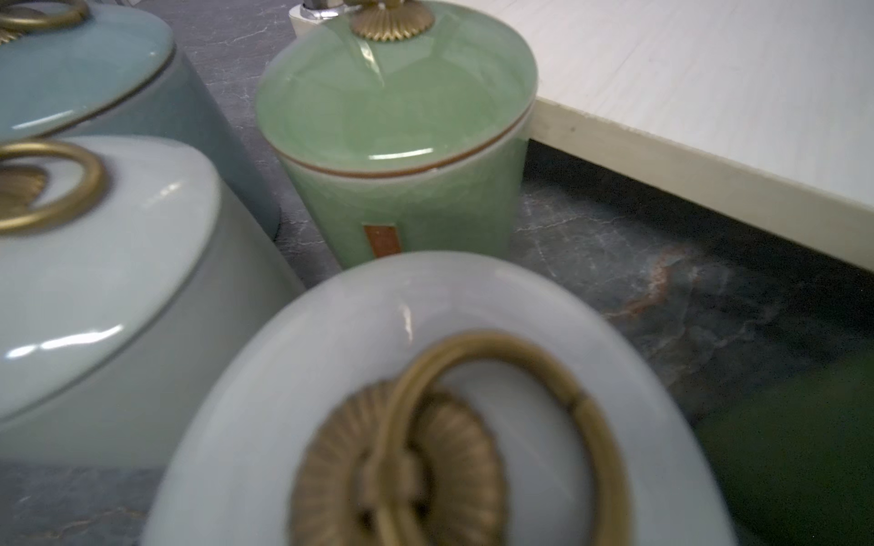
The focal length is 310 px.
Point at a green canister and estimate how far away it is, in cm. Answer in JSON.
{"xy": [393, 103], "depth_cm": 7.2}
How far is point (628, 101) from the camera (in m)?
0.105
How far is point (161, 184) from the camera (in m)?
0.068
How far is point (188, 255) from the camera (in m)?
0.064
